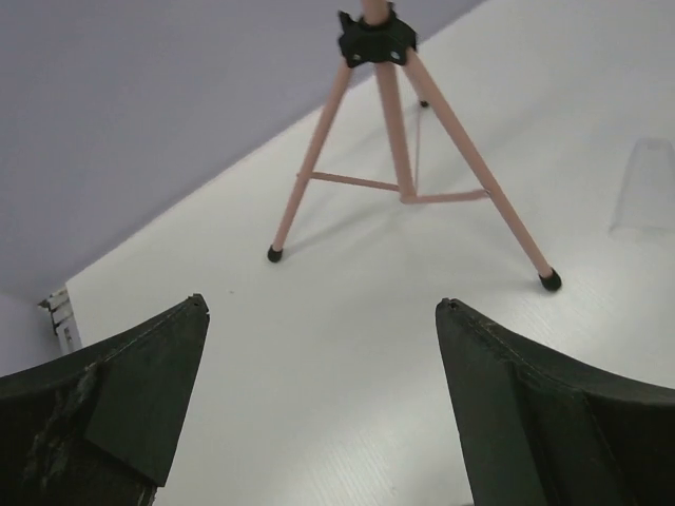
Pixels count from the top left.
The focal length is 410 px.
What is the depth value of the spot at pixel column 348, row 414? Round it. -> 18 inches
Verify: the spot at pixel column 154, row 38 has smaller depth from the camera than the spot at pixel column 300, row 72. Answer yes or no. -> Yes
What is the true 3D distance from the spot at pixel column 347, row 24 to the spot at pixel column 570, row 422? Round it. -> 14 inches
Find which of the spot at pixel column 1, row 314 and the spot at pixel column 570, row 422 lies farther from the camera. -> The spot at pixel column 1, row 314
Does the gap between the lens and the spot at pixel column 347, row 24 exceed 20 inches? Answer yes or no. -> No
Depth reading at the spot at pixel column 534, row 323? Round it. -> 18 inches
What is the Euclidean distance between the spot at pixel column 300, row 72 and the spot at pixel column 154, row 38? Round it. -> 8 inches
